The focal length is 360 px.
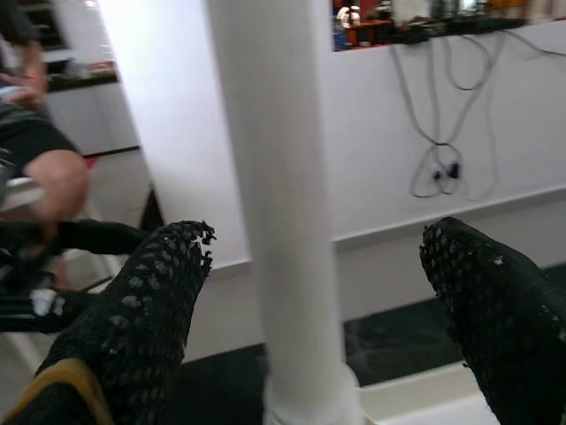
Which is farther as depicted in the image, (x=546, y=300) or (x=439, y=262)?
(x=439, y=262)

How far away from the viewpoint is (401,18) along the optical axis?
125.8 centimetres

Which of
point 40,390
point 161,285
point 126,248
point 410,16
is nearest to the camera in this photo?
point 40,390

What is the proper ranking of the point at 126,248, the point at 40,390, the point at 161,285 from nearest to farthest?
the point at 40,390 < the point at 161,285 < the point at 126,248

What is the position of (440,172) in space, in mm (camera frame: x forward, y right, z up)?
(1541, 672, 156)

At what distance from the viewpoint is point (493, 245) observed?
0.077 meters

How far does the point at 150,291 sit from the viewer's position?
0.069 meters

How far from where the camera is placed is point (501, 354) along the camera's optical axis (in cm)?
6.6

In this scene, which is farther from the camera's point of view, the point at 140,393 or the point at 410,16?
the point at 410,16

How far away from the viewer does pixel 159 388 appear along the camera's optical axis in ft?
0.200

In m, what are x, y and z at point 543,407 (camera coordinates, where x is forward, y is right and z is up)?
(0.061, 0.043, -0.033)

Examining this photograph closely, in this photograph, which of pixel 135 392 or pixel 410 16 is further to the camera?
pixel 410 16

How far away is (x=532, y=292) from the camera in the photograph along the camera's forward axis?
6.5 cm

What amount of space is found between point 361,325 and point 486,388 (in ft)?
0.792

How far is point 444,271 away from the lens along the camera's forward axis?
0.280 feet

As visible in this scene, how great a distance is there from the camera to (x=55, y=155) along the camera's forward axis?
110.3 centimetres

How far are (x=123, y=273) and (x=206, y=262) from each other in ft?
0.093

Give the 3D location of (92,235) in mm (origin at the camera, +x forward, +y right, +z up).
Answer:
(277, -149, -21)

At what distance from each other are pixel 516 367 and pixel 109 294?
0.074 meters

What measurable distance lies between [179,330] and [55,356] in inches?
0.81

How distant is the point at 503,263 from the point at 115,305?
0.245 feet

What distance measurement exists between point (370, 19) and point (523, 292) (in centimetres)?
134.7

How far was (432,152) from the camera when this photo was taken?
1.487 meters
